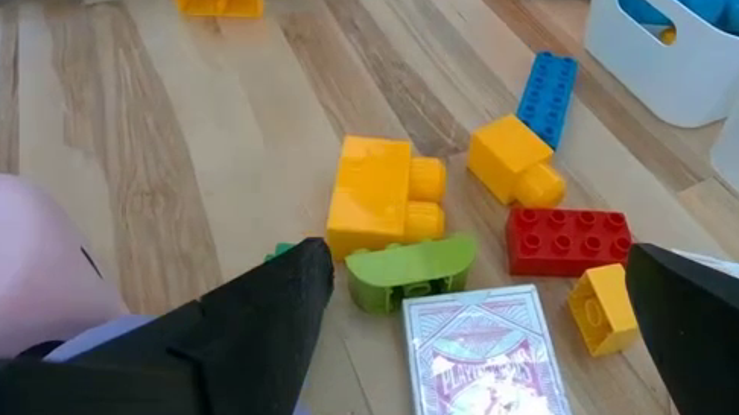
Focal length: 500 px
Prompt: how long is the thing, the red block at (563, 242)
Response: 2.6 inches

Prompt: Width across the red block at (563, 242), please.
Response: 1.4 inches

Prompt: Measure the straight-line distance from the red block at (563, 242) to the pink-and-white card at (488, 392).
Response: 3.5 inches

